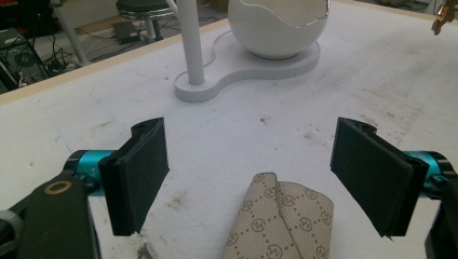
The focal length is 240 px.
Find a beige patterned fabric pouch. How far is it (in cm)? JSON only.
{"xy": [282, 227], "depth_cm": 13.9}
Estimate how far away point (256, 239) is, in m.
0.137
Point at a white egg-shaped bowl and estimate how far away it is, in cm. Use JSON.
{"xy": [277, 26], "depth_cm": 27.7}
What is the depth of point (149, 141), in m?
0.082
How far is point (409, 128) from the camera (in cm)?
24.7
